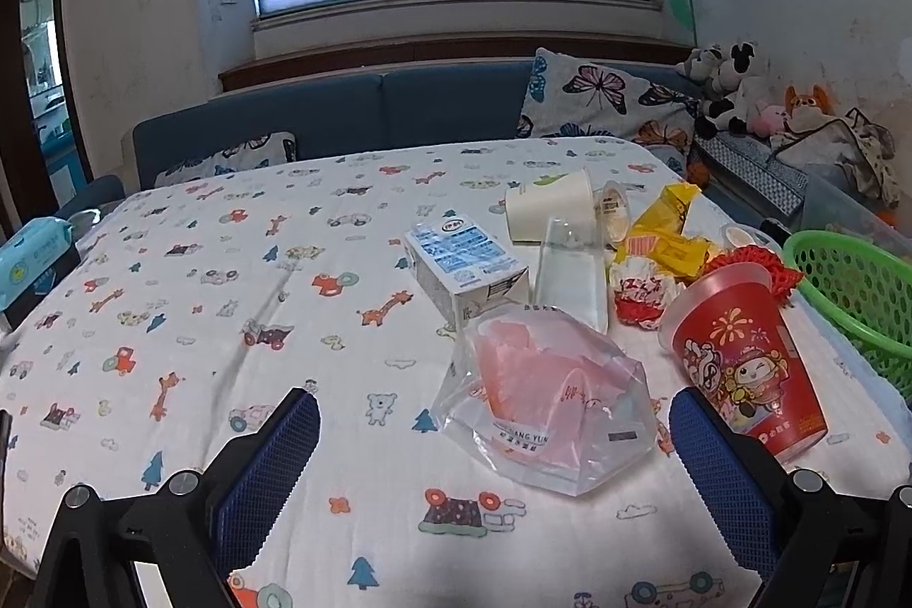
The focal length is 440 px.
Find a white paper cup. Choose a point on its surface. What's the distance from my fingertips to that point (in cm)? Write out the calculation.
Where the fingertips would meet: at (489, 383), depth ≈ 13.1 cm
White paper cup: at (568, 199), depth ≈ 39.4 cm
Ahead = object depth - fingertip depth = 39.4 - 13.1 = 26.3 cm
Right of the fingertips ≈ 7.2 cm
Down from the fingertips ≈ -10.0 cm
Straight-line distance = sqrt(ahead^2 + right^2 + down^2) = sqrt(26.3^2 + 7.2^2 + (-10.0)^2) = 29.0 cm
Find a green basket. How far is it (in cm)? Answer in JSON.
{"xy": [851, 290], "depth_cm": 45.1}
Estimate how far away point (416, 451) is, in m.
0.240
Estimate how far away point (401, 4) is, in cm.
174.8
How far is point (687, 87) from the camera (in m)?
1.369
